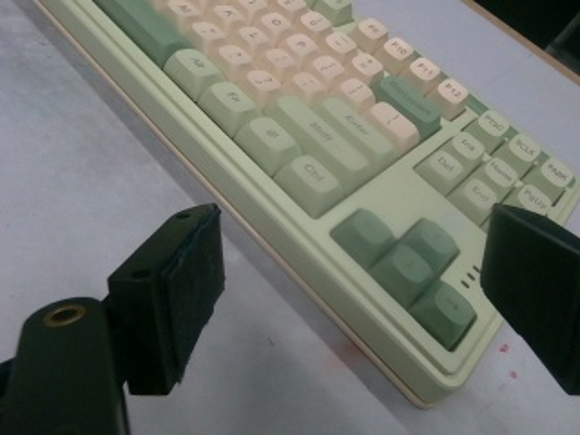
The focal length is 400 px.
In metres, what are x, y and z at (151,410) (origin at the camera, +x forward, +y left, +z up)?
(0.115, 0.039, -0.055)

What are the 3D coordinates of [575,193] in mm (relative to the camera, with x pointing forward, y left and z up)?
(189, -146, 12)

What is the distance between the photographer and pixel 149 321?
0.068 meters

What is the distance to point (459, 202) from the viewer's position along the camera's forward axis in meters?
0.163

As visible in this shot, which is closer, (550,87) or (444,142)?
(444,142)

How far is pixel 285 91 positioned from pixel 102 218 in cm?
9.0

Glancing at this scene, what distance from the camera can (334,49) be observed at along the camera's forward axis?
19.6cm

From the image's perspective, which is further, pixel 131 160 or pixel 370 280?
pixel 131 160

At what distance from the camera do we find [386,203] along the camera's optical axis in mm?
156

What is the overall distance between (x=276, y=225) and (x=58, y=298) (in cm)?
7.2

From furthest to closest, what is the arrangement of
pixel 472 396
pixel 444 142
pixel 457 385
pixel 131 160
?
pixel 444 142 → pixel 131 160 → pixel 472 396 → pixel 457 385

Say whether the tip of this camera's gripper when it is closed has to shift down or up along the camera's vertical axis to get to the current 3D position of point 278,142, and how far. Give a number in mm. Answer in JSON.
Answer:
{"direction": "up", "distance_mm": 35}

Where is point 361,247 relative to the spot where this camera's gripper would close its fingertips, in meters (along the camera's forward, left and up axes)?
(0.025, -0.007, -0.004)

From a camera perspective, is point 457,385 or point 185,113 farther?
point 185,113

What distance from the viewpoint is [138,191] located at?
15.7 centimetres

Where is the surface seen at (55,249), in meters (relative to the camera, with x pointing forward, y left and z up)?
(0.135, 0.077, -0.010)

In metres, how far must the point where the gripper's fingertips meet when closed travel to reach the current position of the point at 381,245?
0.029

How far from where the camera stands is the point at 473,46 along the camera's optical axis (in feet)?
1.115

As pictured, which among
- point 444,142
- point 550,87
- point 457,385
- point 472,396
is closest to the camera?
point 457,385

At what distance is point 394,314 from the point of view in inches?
5.05

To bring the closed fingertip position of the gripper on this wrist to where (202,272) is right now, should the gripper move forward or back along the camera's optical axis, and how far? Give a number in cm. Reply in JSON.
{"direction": "back", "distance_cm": 2.5}

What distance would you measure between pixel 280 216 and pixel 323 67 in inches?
3.43

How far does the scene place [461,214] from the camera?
162 mm

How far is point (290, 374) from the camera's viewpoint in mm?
131

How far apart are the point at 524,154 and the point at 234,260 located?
14.5 cm

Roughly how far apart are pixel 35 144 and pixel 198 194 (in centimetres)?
6.3

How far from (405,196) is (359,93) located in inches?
2.23
